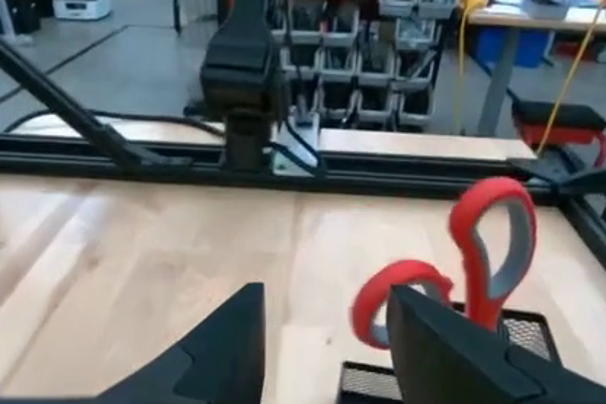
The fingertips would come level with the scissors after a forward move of 6 cm.
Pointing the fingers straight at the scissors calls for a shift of 6 cm right and 1 cm up.
